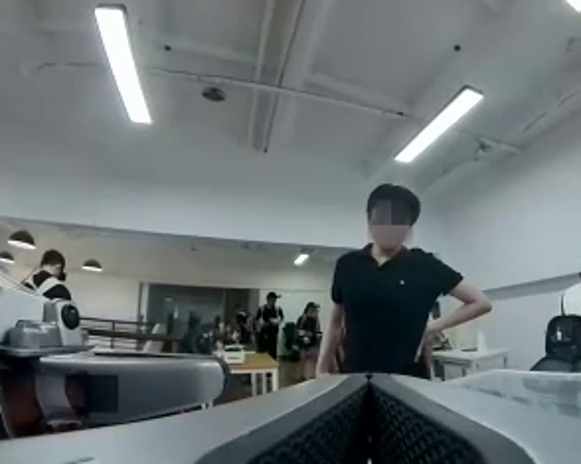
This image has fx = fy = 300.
### Judging from the image, how far is the spot at pixel (512, 40) from the spot at pixel (374, 277)?
A) 7.3 feet B) 2.5 feet C) 4.3 feet
A

### What's the depth to the spot at pixel (374, 277)?
A) 0.8 feet B) 1.6 feet C) 0.4 feet D) 3.3 feet
D

### Depth estimate for the spot at pixel (127, 210), please.
A) 11.9 feet B) 55.4 feet C) 25.6 feet D) 119.6 feet
A

### depth of the spot at pixel (327, 76)
A) 8.7 feet B) 13.3 feet
A

